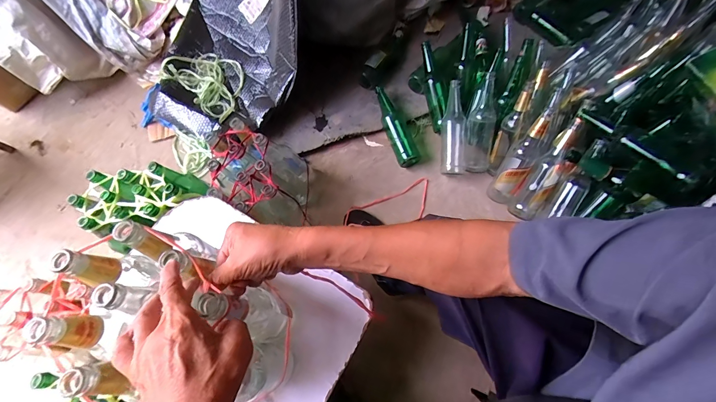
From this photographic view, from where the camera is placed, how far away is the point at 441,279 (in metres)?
0.342

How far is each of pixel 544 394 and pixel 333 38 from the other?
1028 millimetres

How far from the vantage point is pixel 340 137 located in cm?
97.2

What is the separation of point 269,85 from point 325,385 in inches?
31.27

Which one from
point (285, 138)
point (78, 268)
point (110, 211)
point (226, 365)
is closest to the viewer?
point (226, 365)

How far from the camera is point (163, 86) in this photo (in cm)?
93.3

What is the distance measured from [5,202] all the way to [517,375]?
139.3cm

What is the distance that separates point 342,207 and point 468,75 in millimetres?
516

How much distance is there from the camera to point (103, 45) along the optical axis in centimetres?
103.0

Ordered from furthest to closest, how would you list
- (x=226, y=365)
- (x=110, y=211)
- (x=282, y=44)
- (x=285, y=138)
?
(x=285, y=138)
(x=282, y=44)
(x=110, y=211)
(x=226, y=365)

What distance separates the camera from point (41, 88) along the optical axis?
1.018m

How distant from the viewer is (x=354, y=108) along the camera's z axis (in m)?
1.025

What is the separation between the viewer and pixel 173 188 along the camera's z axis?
697 mm

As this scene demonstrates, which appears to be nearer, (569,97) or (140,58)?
(569,97)

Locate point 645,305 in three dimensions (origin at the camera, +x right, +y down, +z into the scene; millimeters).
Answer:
(209, 76, 237)

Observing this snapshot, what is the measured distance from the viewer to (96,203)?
2.336ft

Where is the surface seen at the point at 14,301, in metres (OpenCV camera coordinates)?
(-0.657, 0.192, 0.624)

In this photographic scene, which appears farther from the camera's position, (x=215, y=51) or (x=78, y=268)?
(x=215, y=51)

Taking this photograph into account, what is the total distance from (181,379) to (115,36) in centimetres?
119.8

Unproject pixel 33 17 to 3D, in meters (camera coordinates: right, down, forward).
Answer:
(-0.942, -0.533, 0.945)

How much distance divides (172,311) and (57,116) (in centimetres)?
118.7

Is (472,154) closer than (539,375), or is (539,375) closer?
(539,375)

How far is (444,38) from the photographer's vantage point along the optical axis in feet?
3.849
